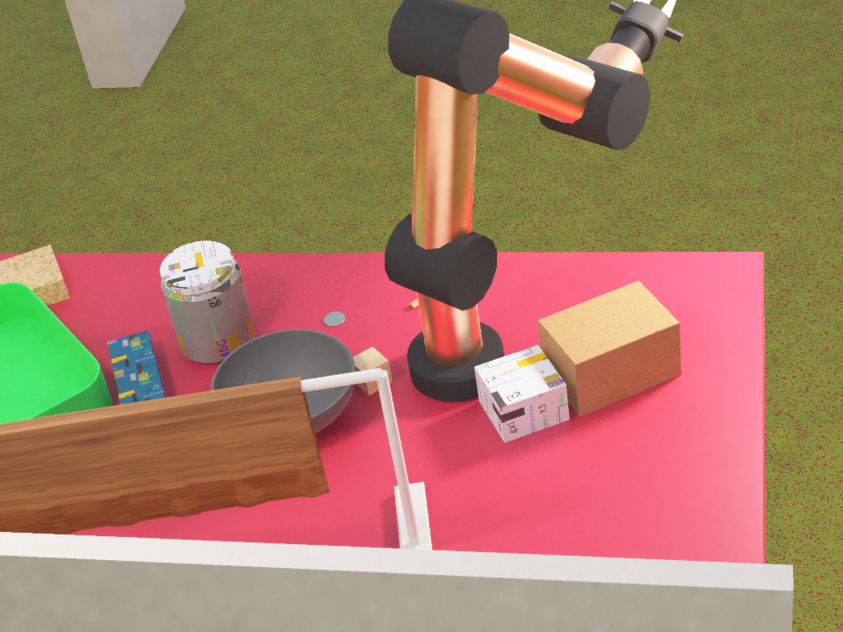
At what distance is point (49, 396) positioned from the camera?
1.681 metres

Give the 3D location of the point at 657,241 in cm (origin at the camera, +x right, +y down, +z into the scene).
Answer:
(47.2, -14.9, 300.1)

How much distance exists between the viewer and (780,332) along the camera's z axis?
2.745 m

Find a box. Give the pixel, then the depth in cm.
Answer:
(612, 347), 151.4 cm

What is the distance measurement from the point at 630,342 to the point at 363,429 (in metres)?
0.294

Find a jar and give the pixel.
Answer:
[206,301]

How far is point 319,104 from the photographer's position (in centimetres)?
358.7

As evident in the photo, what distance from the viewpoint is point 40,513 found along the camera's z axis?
1375mm

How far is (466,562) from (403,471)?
422 millimetres

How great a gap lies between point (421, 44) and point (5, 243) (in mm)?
2122

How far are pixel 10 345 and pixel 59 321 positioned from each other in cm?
10.2

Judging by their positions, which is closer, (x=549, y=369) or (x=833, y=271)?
(x=549, y=369)

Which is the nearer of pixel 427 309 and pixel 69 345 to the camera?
pixel 427 309

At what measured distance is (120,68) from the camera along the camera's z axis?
146.96 inches

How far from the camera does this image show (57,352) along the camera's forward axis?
1740 millimetres

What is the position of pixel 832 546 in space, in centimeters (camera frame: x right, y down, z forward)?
(64.3, 36.1, 234.6)

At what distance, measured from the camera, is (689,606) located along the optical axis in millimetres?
916

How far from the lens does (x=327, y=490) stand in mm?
1391

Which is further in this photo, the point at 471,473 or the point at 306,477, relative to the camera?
the point at 471,473
